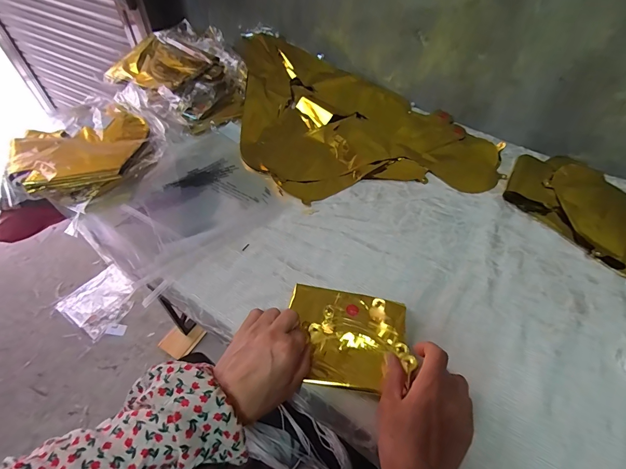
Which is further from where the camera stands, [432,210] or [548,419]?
[432,210]

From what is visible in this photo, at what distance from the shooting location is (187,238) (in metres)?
0.45

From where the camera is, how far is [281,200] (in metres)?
0.52

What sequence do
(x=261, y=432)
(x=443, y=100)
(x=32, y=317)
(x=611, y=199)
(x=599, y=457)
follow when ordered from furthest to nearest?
(x=32, y=317) → (x=443, y=100) → (x=611, y=199) → (x=261, y=432) → (x=599, y=457)

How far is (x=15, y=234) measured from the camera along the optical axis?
0.61 m

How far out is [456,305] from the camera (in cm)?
42.1

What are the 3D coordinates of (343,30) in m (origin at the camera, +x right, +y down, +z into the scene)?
(0.064, -0.421, 0.669)

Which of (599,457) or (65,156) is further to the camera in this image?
(65,156)

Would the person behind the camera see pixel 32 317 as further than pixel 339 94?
Yes

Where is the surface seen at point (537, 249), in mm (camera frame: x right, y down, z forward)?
(336, 23, 486)

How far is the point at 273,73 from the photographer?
696 mm

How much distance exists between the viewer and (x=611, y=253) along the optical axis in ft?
1.50

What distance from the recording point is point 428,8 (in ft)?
1.89

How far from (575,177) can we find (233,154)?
0.59 m

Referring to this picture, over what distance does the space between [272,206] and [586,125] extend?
0.56 meters

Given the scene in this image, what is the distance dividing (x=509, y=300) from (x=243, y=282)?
1.157 feet

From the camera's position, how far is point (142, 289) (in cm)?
117.1

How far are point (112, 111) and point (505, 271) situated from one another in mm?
687

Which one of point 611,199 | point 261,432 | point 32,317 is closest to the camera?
point 261,432

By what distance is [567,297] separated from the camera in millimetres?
435

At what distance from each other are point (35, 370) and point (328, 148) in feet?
3.83

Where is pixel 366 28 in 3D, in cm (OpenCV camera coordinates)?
(10.8, -41.6, 65.6)

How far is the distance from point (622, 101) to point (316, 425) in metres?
0.69
